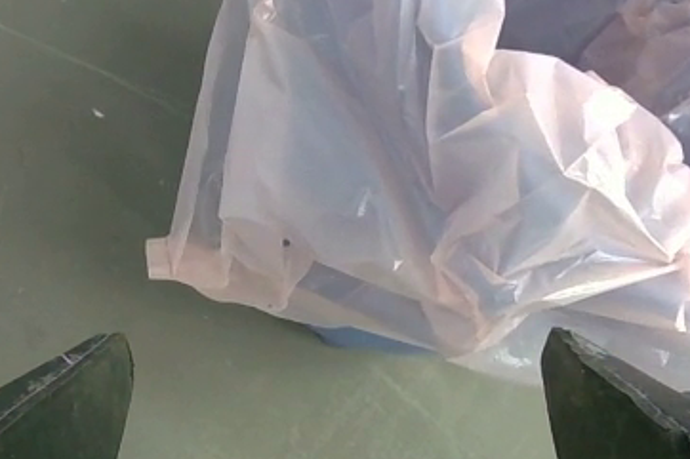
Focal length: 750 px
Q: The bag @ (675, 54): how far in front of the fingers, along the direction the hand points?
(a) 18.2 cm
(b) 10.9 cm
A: (a)
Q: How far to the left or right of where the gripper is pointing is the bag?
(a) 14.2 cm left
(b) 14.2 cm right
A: (b)
